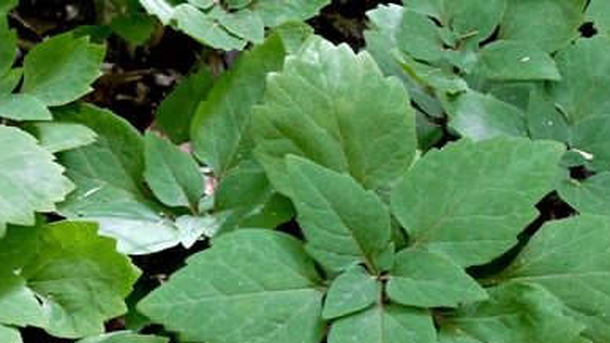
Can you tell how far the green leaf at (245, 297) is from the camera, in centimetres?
44.4 centimetres.
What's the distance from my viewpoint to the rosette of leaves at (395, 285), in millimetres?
453 millimetres.
